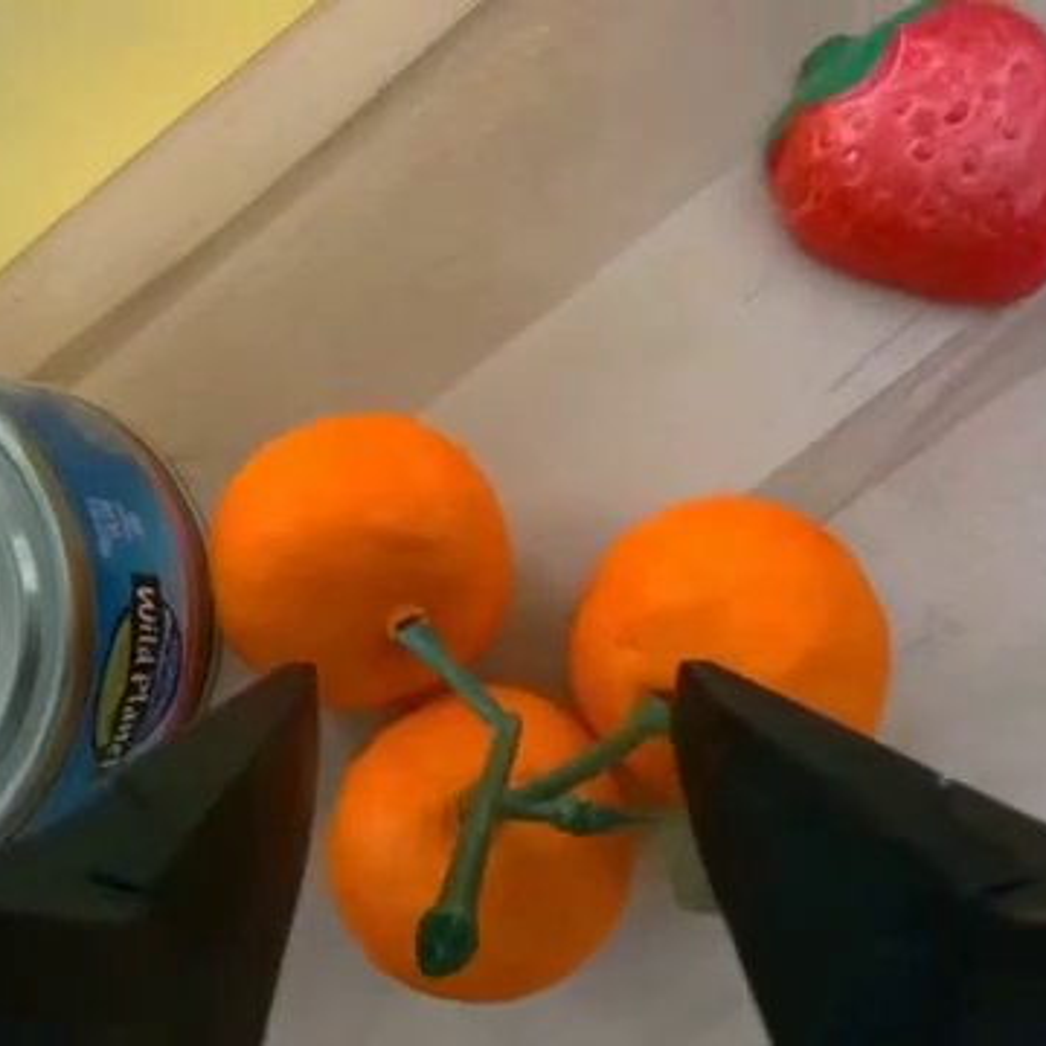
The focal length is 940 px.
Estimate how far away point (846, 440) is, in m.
0.149
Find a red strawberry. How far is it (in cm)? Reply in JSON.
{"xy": [922, 135], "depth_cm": 13.1}
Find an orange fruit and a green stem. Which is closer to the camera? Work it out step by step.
Orange fruit: pixel (730, 585), depth ≈ 11.9 cm
Green stem: pixel (451, 919), depth ≈ 8.0 cm
Comparison: 8.0 < 11.9
Answer: green stem
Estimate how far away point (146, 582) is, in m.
0.139
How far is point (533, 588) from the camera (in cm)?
15.5
